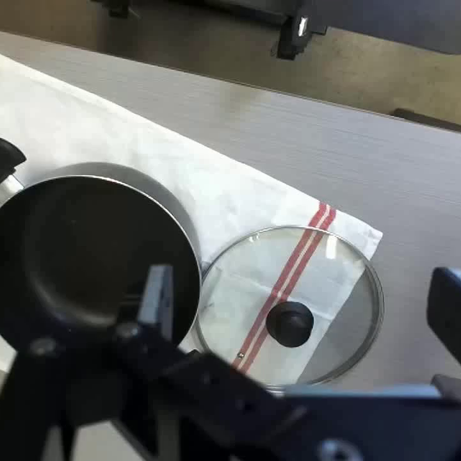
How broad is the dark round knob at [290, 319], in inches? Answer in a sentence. The real-world width of the dark round knob at [290, 319] is close to 2.3 in.
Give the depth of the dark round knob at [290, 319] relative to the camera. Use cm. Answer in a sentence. The dark round knob at [290, 319] sits 58.7 cm from the camera.
